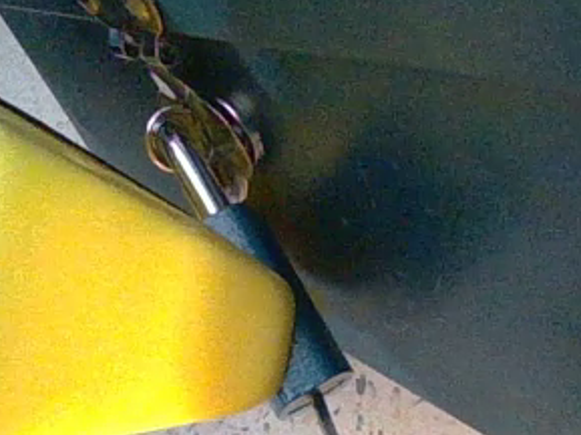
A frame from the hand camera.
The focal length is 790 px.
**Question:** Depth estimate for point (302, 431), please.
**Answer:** About 182 millimetres

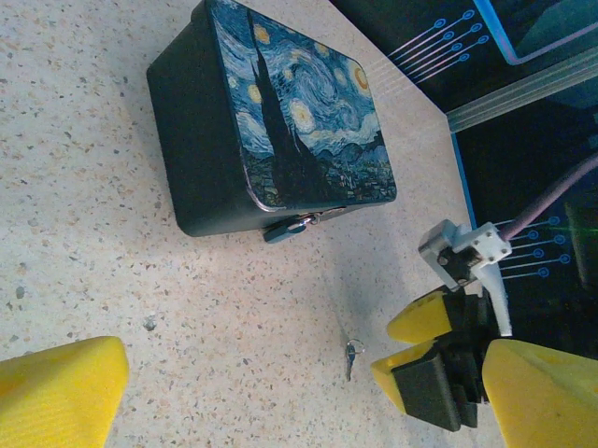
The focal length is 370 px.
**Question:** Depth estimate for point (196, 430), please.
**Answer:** About 208 millimetres

